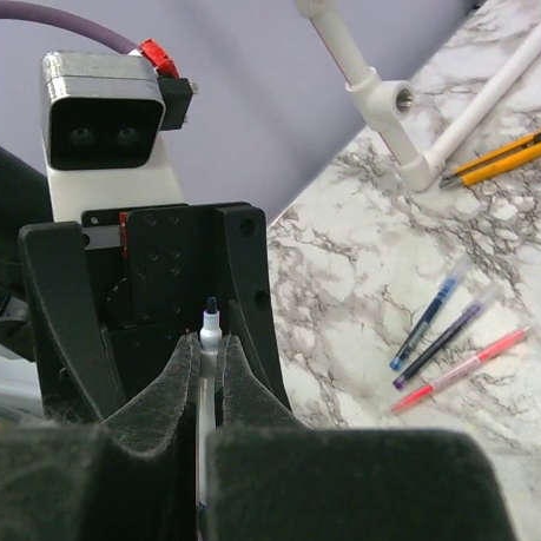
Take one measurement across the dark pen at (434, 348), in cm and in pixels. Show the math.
Physical size: about 14.1 cm
Opposite edges: (396, 387), (498, 285)
Size in the image = sqrt((498 - 396)^2 + (387 - 285)^2) = 144 px
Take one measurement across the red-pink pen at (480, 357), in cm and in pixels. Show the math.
Physical size: about 14.3 cm
Opposite edges: (393, 411), (529, 328)
Size in the image = sqrt((529 - 393)^2 + (411 - 328)^2) = 159 px
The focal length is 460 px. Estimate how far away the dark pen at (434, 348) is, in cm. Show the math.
Depth = focal length * physical size / size in the image = 460 * 14.1 / 144 = 45.0 cm
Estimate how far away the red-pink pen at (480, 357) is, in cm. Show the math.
Depth = focal length * physical size / size in the image = 460 * 14.3 / 159 = 41.4 cm
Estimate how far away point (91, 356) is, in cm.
15.9
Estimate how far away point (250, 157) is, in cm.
72.1
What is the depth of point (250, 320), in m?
0.190
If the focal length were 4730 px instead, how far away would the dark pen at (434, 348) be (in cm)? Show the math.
Depth = focal length * physical size / size in the image = 4730 * 14.1 / 144 = 463.1 cm
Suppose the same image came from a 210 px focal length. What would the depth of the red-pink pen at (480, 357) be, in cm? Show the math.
Depth = focal length * physical size / size in the image = 210 * 14.3 / 159 = 18.9 cm
